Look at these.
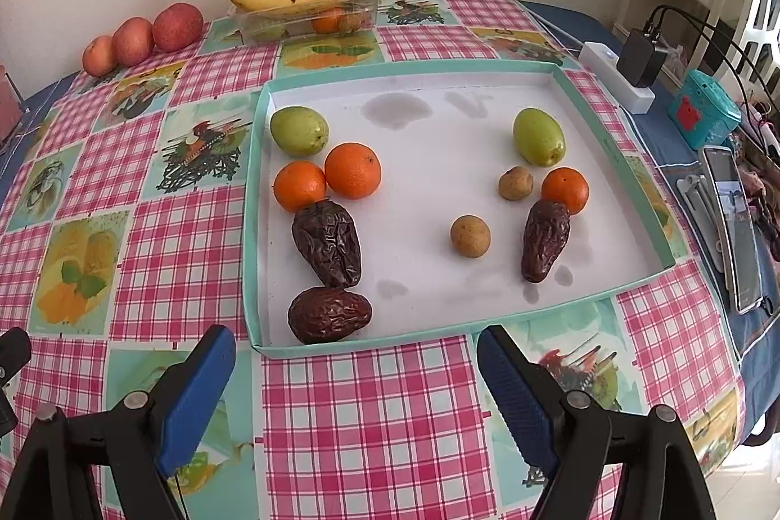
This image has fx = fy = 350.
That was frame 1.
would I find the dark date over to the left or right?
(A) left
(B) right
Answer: B
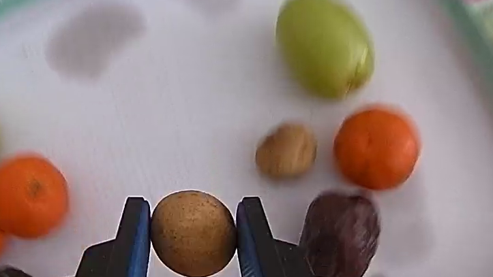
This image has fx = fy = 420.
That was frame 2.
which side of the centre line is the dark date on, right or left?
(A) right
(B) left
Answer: A
